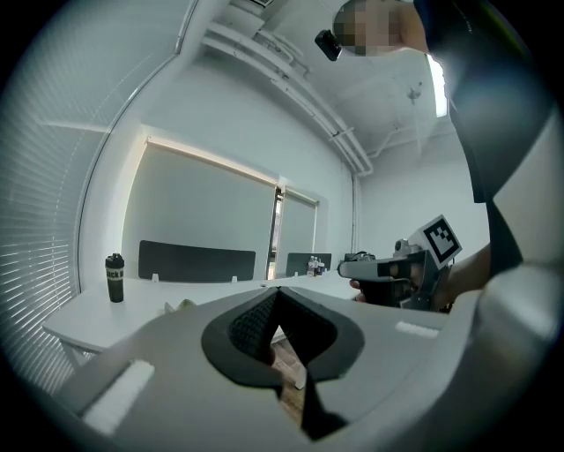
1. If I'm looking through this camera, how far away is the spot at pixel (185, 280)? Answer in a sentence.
I'd estimate 71 cm.
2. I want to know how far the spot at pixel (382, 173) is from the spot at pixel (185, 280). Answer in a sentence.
The distance is about 387 cm.
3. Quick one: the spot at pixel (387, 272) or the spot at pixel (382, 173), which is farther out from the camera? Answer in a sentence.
It would be the spot at pixel (382, 173).
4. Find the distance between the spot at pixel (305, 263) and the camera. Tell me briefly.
Around 138 cm.
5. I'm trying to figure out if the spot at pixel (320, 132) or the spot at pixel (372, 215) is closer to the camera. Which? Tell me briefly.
Looks like the spot at pixel (320, 132).
